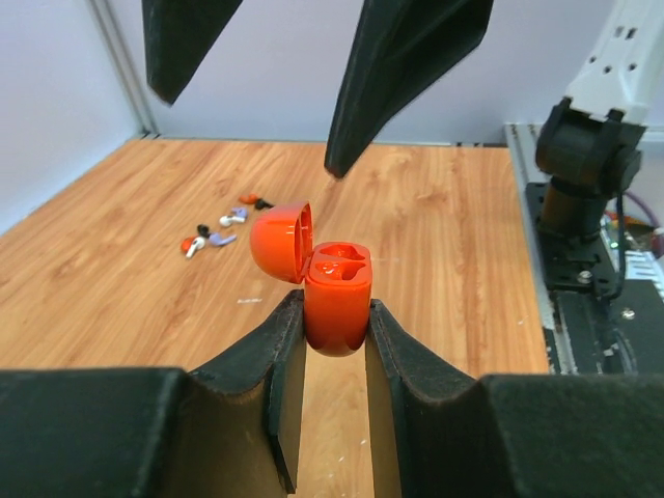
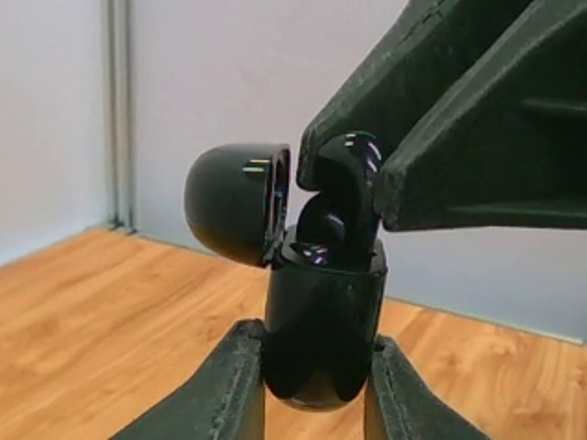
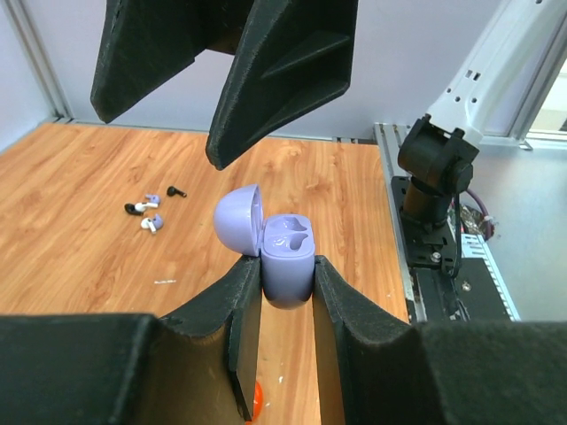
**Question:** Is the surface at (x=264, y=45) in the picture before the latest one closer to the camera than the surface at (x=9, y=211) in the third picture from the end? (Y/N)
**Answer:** N.

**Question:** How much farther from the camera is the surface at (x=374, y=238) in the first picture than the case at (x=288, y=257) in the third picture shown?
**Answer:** 381 mm.

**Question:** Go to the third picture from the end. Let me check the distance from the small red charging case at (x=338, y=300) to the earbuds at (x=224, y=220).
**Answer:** Around 458 mm.

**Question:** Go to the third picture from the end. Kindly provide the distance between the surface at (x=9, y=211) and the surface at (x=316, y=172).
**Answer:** Around 472 mm.

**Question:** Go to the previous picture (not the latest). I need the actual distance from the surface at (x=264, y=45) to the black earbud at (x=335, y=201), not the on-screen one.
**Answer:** Around 783 mm.

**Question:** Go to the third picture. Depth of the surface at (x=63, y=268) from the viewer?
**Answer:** Around 437 mm.

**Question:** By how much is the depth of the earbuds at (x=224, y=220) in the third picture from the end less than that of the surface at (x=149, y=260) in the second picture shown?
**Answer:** 321 mm.

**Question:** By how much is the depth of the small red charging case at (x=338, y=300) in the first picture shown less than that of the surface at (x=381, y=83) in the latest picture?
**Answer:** 596 mm.

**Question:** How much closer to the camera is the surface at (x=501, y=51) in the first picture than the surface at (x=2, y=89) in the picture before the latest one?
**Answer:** 169 mm.

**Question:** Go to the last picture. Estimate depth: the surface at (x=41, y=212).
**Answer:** Around 518 mm.

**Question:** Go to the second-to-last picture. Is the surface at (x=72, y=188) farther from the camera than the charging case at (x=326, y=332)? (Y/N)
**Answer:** Y.

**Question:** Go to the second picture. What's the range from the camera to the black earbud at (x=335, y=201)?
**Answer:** Around 134 mm.

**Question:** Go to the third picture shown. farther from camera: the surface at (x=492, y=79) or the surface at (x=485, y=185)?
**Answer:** The surface at (x=485, y=185).

